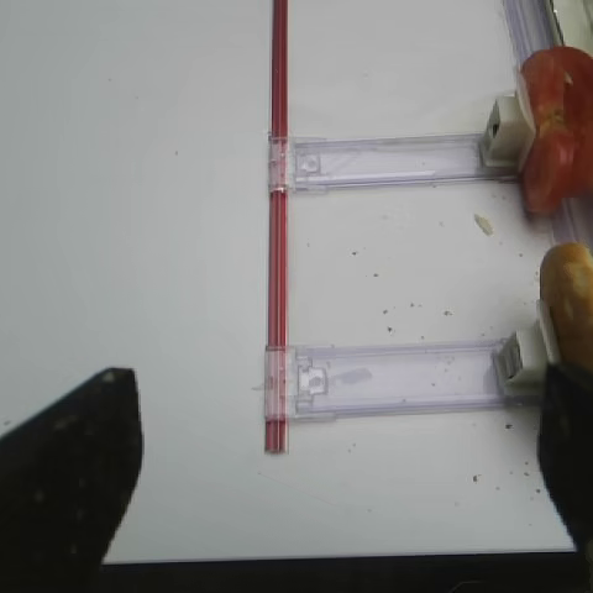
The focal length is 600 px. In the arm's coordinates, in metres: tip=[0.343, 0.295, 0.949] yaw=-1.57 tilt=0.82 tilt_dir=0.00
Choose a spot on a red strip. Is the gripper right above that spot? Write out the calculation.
Red strip: pixel (277, 429)
Spot straight below the gripper: (336, 496)
Offset right in the picture ≈ -0.031 m
Offset up in the picture ≈ 0.032 m
Picture right, in the arm's axes = (cos(yaw), sin(yaw)) = (cos(-1.57), sin(-1.57)) = (0.001, -1.000)
Picture up, in the arm's axes = (-sin(yaw), cos(yaw)) = (1.000, 0.001)
Move = offset right * picture right + offset up * picture up = -0.031 * (0.001, -1.000) + 0.032 * (1.000, 0.001) = (0.032, 0.031) m
Goal = tip + move = (0.343, 0.295) + (0.032, 0.031) = (0.375, 0.326) m
Distance to move = sqrt(0.032^2 + 0.031^2) = 0.045 m
Lined up (within 0.02 m)? 0.045 >= 0.02, so no
